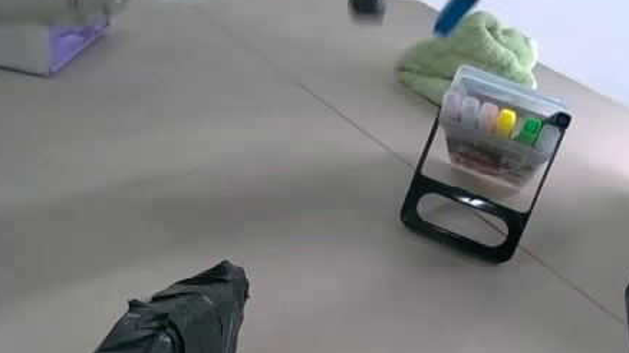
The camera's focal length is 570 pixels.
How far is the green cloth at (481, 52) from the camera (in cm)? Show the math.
Physical size ≈ 13.7 cm
Edge pixels: (396, 68), (535, 43)
Apparent size = sqrt((535 - 396)^2 + (68 - 43)^2) = 141 px
Depth = focal length * physical size / apparent size = 570 * 13.7 / 141 = 55.4 cm
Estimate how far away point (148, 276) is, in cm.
28.5
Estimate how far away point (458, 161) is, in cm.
42.0
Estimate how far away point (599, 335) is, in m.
0.33
